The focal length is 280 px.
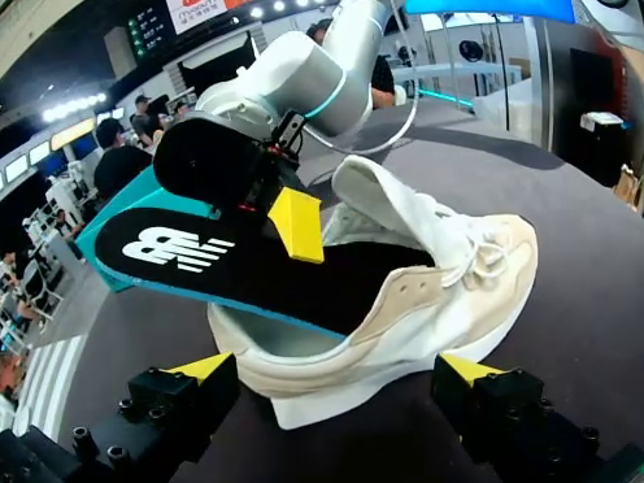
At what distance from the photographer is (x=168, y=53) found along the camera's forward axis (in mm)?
4610

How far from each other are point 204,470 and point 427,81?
17.621ft

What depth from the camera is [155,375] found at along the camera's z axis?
0.068m

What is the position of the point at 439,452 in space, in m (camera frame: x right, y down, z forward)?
(0.080, 0.147, 0.137)

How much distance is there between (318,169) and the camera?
58.2cm

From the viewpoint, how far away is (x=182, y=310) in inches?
13.38

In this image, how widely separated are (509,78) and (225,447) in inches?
116.57

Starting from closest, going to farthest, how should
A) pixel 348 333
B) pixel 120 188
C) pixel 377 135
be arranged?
pixel 348 333
pixel 377 135
pixel 120 188

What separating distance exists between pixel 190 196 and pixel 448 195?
0.341m

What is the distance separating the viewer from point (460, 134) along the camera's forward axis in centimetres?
55.4

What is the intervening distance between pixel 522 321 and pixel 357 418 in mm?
167

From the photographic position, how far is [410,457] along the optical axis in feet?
0.463

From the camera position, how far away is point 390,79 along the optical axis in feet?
4.133

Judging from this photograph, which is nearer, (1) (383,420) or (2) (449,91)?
(1) (383,420)

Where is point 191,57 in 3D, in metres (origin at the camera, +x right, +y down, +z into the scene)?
(-3.123, -4.341, 4.870)

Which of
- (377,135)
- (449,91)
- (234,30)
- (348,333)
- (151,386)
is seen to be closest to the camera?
(151,386)

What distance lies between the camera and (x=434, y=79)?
3924 millimetres

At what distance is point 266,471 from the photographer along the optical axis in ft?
0.512

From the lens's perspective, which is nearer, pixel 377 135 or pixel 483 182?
pixel 483 182

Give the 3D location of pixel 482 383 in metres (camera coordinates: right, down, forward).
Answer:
(0.048, 0.043, 0.064)

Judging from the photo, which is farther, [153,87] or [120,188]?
[153,87]

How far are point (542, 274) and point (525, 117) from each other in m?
1.902
